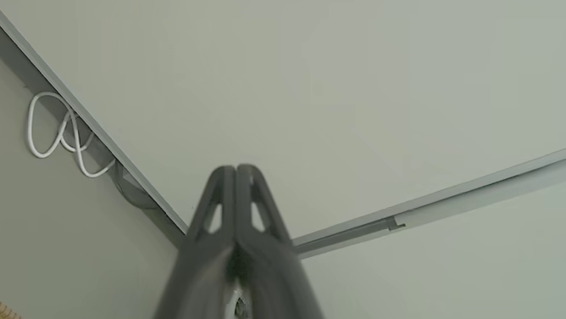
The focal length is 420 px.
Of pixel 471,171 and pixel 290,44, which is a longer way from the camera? pixel 471,171
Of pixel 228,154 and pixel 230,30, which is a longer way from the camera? pixel 228,154
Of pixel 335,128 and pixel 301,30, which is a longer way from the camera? pixel 335,128
